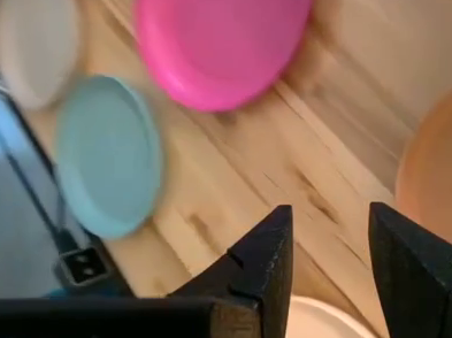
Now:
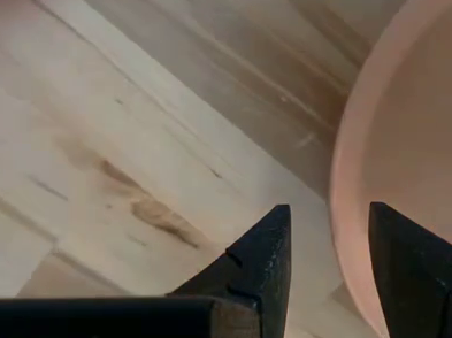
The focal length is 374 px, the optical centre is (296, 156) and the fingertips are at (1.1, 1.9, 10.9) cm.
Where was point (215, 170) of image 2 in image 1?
[347, 180]
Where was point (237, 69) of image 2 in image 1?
[360, 133]
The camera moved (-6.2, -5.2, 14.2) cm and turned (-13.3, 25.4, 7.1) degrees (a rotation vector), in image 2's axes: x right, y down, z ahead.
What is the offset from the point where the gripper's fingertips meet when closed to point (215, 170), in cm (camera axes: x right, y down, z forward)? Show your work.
Match in image 1: (347, 180)
Lens distortion: small
Corrected for the turn = (347, 180) rotated by (13.3, -25.4, -7.1) degrees = (173, 94)
Shift in y = 94 − 170 = -76 px
Pixels from centre = 94 − 156 = -62 px
Depth = (focal length × move down − pixels from centre × move ahead) / shift = (374 × (-5.2) − (-62) × 14.2) / (-76) = (-1944.8 − (-880.4)) / (-76) = -1064.4 / (-76) = 14.0 cm
Right of the camera = (x − centre x) × depth / focal length = (215 − 296) × 14.0 / 374 = -3.0 cm
Down from the camera = (y − centre y) × depth / focal length = (170 − 156) × 14.0 / 374 = 0.5 cm
Offset = (right, down, depth) − fingertips = (-3.0, 0.5, 14.0) − (1.1, 1.9, 10.9) = (-4.1, -1.4, 3.1) cm
Between the fingers? no
